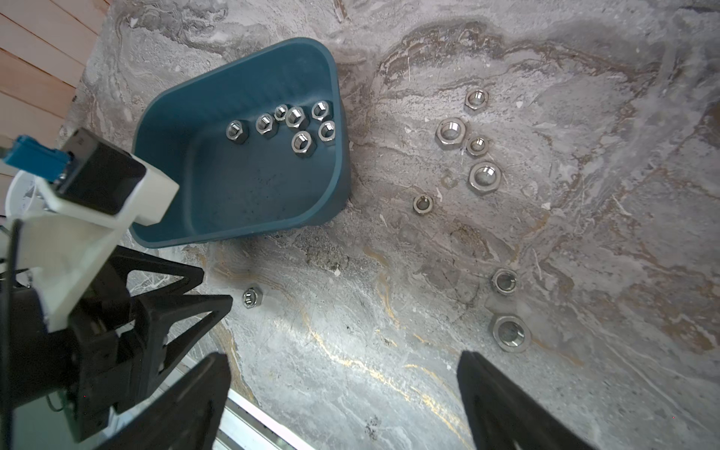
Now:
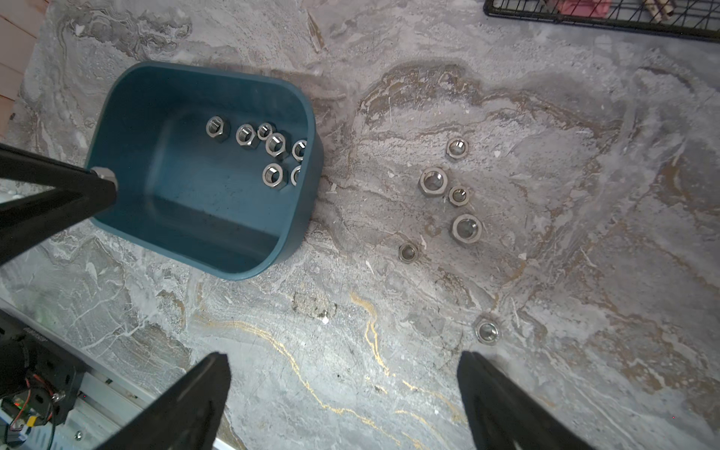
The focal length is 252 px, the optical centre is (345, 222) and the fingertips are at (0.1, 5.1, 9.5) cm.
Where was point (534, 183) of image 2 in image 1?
[559, 131]
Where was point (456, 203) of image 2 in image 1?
[474, 153]
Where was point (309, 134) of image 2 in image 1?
[333, 89]
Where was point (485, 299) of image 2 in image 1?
[503, 251]
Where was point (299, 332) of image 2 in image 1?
[311, 284]
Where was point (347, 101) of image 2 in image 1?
[367, 64]
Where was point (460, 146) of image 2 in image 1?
[479, 98]
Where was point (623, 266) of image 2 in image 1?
[663, 214]
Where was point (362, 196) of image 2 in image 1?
[378, 152]
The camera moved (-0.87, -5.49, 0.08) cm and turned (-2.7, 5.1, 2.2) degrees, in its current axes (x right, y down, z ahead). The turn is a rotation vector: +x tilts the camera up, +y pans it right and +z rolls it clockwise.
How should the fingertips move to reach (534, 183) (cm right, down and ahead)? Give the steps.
Match in image 1: (559, 131)
Lens distortion: small
With the camera's turn undone = (559, 131) rotated by (2.7, -5.1, -2.2) degrees = (523, 117)
Parallax in y = 117 − 183 = -66 px
Pixels from centre = 117 − 222 = -105 px
Depth = (focal length × move down − pixels from centre × move ahead) / parallax = (252 × (-5.49) − (-105) × 0.08) / (-66) = (-1383.48 − (-8.4)) / (-66) = -1375.08 / (-66) = 20.8 cm
Right of the camera ≈ 15.7 cm
Down from the camera ≈ -3.0 cm
From the fingertips = (right, down, depth) − fingertips = (15.7, -3.0, 20.8) − (0.1, 5.1, 9.5) = (15.6, -8.1, 11.3) cm
Is that point where the fingertips would close? no
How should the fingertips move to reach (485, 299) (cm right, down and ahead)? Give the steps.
Match in image 1: (503, 251)
Lens distortion: small
With the camera's turn undone = (503, 251) rotated by (2.7, -5.1, -2.2) degrees = (474, 233)
Parallax in y = 233 − 299 = -66 px
Pixels from centre = 233 − 222 = 11 px
Depth = (focal length × move down − pixels from centre × move ahead) / parallax = (252 × (-5.49) − 11 × 0.08) / (-66) = (-1383.48 − 0.88) / (-66) = -1384.36 / (-66) = 21.0 cm
Right of the camera ≈ 11.7 cm
Down from the camera ≈ 6.0 cm
From the fingertips = (right, down, depth) − fingertips = (11.7, 6.0, 21.0) − (0.1, 5.1, 9.5) = (11.6, 0.9, 11.5) cm
Is that point where the fingertips would close? no
